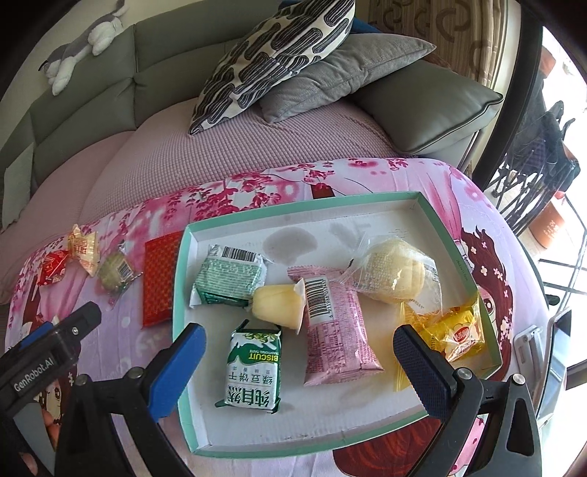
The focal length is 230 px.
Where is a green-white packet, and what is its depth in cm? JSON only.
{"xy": [229, 281], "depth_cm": 19.6}
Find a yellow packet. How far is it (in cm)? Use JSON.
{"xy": [455, 334], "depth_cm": 14.2}
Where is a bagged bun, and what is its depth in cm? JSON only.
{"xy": [393, 273], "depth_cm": 16.9}
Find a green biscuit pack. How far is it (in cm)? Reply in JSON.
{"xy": [253, 374], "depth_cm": 15.2}
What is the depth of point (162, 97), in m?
0.557
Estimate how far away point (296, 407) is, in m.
0.160
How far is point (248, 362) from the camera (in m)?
0.157
